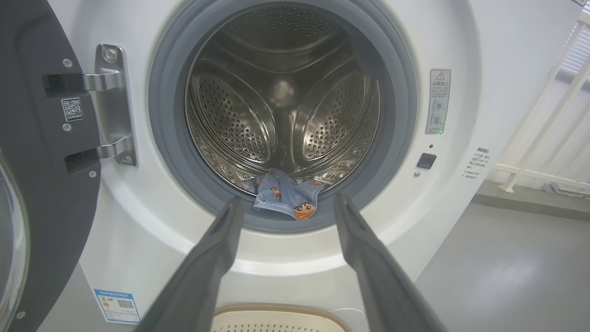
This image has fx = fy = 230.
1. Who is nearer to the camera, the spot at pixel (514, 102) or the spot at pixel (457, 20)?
The spot at pixel (457, 20)
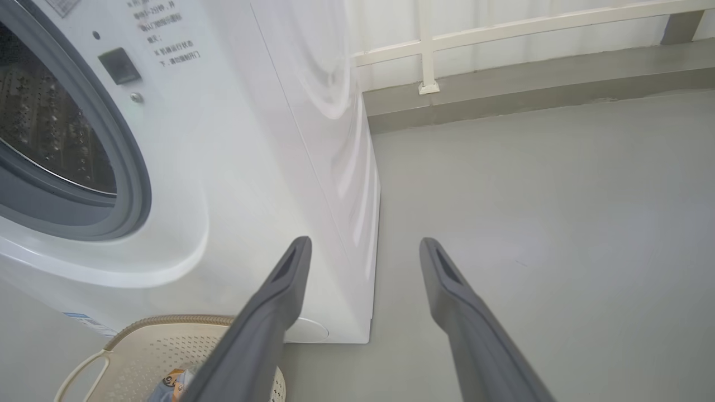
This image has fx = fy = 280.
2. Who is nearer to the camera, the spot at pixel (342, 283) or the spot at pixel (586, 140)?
The spot at pixel (342, 283)
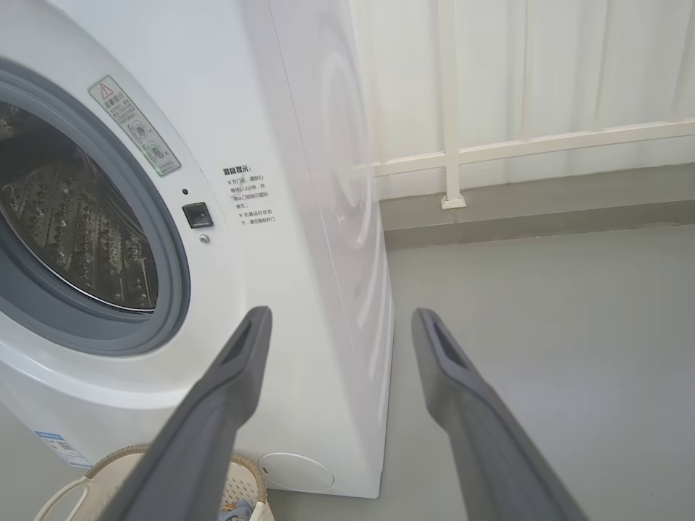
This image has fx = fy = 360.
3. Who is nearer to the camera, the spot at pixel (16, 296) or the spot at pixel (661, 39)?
The spot at pixel (16, 296)
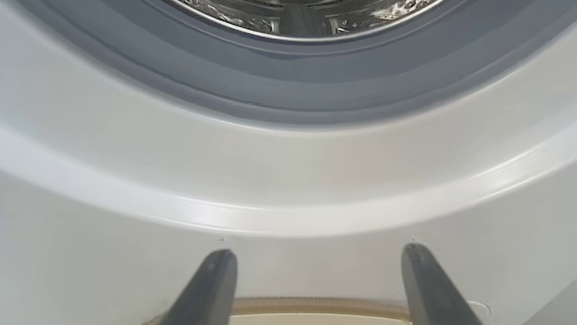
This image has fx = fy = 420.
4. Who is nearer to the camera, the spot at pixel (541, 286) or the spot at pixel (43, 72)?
The spot at pixel (43, 72)
